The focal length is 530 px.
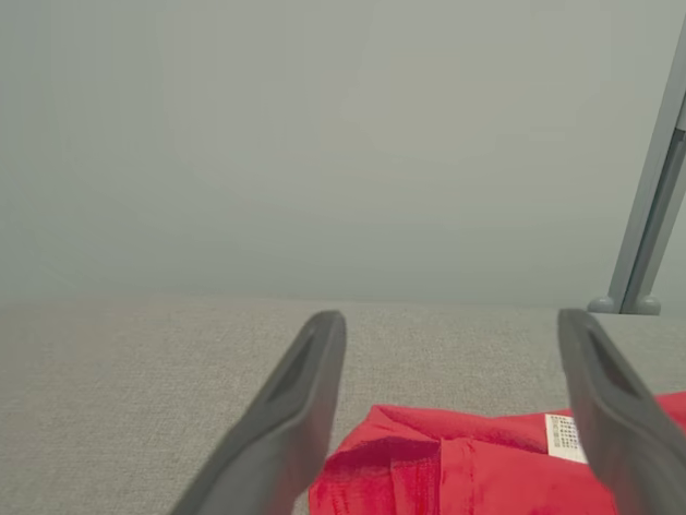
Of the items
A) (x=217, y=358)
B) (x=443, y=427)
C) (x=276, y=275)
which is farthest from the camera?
(x=276, y=275)

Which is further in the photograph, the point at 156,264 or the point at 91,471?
the point at 156,264

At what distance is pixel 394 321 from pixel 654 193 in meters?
0.476

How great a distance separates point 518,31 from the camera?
59.9 cm

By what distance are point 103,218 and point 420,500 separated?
0.607 meters

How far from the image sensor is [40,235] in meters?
0.743

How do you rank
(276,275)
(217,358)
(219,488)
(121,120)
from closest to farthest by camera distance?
(219,488) < (217,358) < (121,120) < (276,275)

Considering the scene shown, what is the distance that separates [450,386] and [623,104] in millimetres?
484

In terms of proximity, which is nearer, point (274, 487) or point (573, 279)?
point (274, 487)

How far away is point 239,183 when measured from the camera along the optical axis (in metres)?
0.699

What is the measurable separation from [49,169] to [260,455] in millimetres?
721

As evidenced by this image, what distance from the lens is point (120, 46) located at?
0.642m

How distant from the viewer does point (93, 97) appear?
66.7 centimetres

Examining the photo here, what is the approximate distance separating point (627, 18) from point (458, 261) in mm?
364

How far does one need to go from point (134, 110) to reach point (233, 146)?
0.111 meters

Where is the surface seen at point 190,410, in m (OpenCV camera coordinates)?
(-0.087, 0.090, 0.331)

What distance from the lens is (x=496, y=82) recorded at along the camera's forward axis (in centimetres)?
62.4

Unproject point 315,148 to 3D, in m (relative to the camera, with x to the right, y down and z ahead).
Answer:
(-0.029, -0.130, 0.675)

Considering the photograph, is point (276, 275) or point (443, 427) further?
point (276, 275)

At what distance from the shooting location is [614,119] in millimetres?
630

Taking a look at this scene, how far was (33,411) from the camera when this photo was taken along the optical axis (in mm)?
340

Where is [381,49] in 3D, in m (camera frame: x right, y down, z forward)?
(0.045, -0.235, 0.621)

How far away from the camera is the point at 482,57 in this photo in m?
0.615
